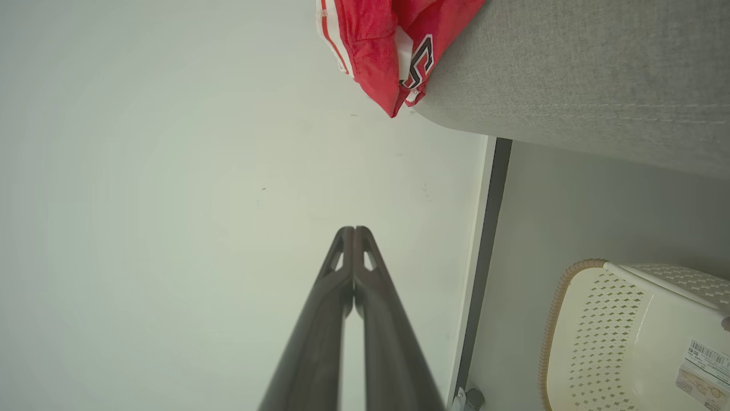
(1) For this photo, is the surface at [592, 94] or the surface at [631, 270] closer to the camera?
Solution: surface at [592, 94]
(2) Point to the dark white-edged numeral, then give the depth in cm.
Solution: [422, 63], 23.1 centimetres
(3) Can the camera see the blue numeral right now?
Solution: no
